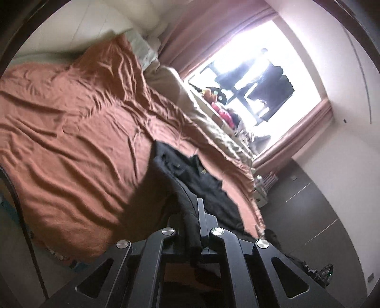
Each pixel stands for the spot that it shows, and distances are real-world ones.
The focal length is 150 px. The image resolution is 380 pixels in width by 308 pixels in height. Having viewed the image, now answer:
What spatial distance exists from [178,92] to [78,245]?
118.4 centimetres

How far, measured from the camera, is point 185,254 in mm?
68

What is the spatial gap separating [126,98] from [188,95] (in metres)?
0.672

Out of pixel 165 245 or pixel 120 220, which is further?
pixel 120 220

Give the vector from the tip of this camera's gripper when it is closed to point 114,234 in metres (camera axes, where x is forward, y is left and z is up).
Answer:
(0.103, 0.151, -0.106)

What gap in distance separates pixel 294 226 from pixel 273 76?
7.056ft

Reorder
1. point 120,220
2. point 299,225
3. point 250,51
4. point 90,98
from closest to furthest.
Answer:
1. point 120,220
2. point 90,98
3. point 299,225
4. point 250,51

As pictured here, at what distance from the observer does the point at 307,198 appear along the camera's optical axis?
1.398m

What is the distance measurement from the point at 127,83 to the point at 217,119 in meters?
1.335

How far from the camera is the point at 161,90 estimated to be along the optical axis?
1.017 metres

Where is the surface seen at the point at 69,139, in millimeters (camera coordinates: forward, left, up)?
(274, 314, 62)

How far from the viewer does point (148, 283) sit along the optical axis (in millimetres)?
42

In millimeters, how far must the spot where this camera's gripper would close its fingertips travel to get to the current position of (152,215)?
251

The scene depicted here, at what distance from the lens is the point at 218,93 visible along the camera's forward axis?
83.84 inches

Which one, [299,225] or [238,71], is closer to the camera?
[299,225]

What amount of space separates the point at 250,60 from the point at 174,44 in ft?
4.189

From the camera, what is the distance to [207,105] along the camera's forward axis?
1721 millimetres

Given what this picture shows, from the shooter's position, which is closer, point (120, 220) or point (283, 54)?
point (120, 220)

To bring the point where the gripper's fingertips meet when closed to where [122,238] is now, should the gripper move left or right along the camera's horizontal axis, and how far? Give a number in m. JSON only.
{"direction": "left", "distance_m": 0.138}

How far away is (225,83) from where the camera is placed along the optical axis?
1983 millimetres

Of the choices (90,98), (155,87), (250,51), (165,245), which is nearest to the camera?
(165,245)

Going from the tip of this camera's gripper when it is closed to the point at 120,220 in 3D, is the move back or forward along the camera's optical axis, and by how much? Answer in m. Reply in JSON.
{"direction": "forward", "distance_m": 0.138}

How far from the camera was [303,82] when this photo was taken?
64.99 inches

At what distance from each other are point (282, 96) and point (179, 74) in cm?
163.5

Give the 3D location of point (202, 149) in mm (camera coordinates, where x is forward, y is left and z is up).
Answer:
(1014, -84, 97)

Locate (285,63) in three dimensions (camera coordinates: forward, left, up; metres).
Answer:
(1.588, -1.556, 1.643)

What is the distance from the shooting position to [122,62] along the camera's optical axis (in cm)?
63.4
